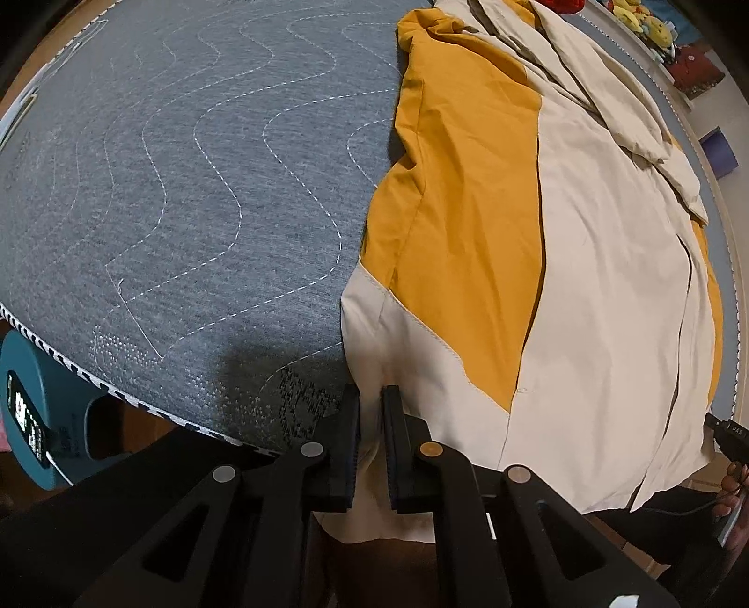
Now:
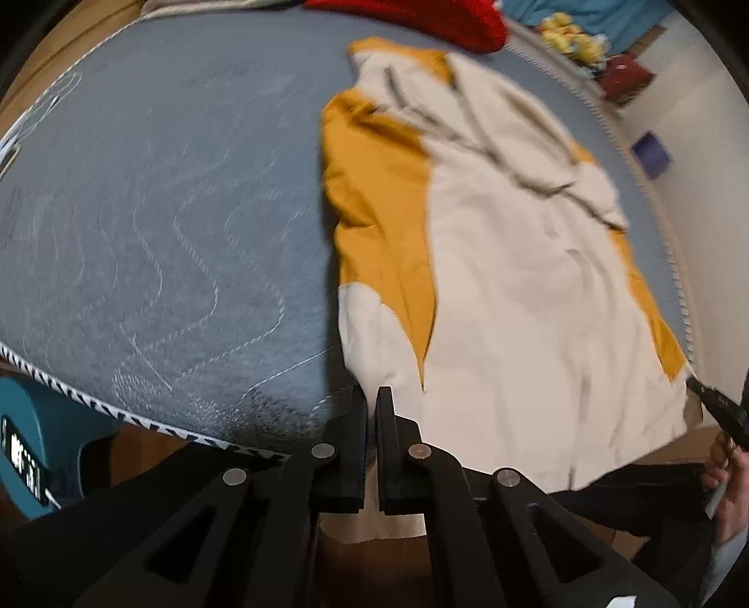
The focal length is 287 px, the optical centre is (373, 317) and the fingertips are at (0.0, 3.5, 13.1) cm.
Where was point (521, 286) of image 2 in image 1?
[633, 263]
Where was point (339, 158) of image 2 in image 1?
[418, 68]
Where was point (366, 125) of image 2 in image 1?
[456, 36]
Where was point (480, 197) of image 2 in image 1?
[595, 144]
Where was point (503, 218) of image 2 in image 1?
[619, 176]
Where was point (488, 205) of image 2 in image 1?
[602, 156]
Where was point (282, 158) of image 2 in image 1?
[347, 63]
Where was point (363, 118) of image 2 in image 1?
[450, 33]
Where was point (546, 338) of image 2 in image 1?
[650, 332]
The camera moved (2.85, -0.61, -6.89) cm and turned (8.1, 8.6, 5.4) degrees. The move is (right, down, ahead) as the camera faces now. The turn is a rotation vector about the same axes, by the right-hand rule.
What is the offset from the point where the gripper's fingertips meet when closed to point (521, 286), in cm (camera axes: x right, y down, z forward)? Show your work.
Match in image 1: (633, 263)
Lens distortion: too large to triangulate
Estimated depth ≈ 25.8 cm
Right of the camera ≈ 14.7 cm
Down from the camera ≈ -3.0 cm
Offset = (right, down, depth) − fingertips = (14.7, -3.0, 25.8) − (0.0, 3.5, 13.1) = (14.7, -6.5, 12.7) cm
Would closing now pinch that exact spot? no
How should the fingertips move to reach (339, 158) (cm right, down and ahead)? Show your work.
Match in image 1: (418, 68)
Lens distortion: too large to triangulate
Estimated depth ≈ 20.6 cm
Right of the camera ≈ -2.8 cm
Down from the camera ≈ -12.9 cm
Offset = (right, down, depth) − fingertips = (-2.8, -12.9, 20.6) − (0.0, 3.5, 13.1) = (-2.8, -16.4, 7.5) cm
Would closing now pinch that exact spot? no
